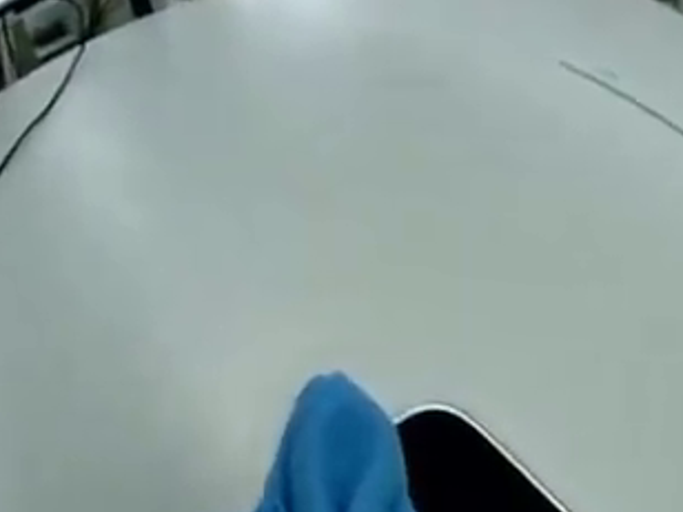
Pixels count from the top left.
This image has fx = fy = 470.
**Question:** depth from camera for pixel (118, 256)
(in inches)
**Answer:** 8.0 in from the camera.

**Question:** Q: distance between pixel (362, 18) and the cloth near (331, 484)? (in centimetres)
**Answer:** 42.8 cm

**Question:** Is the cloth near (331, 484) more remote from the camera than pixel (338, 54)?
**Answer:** No

